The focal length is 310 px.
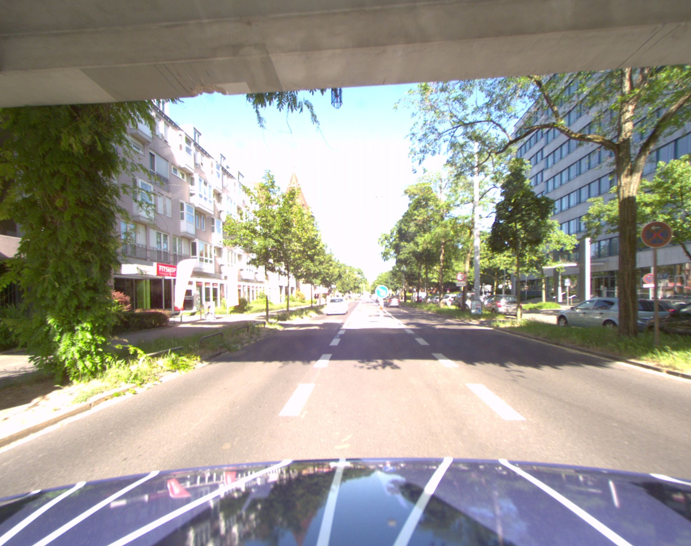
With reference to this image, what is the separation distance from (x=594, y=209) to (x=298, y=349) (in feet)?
73.5

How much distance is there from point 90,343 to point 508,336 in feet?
43.6

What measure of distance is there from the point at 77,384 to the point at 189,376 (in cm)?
199

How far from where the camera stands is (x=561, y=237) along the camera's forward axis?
31.2 meters

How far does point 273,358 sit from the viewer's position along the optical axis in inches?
338

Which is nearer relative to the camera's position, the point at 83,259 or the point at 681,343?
the point at 83,259

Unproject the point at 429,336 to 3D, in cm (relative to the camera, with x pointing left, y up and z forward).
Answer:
(-332, -256, 1232)

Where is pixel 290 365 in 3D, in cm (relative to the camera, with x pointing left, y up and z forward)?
(139, -232, 759)

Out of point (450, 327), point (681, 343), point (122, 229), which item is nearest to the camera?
point (122, 229)

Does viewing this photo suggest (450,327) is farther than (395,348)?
Yes

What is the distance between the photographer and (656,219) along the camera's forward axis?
1811cm

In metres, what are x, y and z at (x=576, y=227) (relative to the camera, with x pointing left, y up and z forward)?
(-31.16, 5.97, 43.29)

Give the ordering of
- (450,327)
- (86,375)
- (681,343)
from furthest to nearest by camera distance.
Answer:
1. (450,327)
2. (681,343)
3. (86,375)

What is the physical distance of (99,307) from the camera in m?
5.57

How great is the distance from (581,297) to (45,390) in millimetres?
44911

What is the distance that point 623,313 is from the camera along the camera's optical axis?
810cm

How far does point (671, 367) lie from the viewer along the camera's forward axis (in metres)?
6.24

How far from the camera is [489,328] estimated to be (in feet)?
49.0

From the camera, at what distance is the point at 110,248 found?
546 cm

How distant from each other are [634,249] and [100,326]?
12.1 meters

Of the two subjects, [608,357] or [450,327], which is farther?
[450,327]

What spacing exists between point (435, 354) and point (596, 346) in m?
4.30

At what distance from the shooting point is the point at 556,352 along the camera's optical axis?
9.11 m
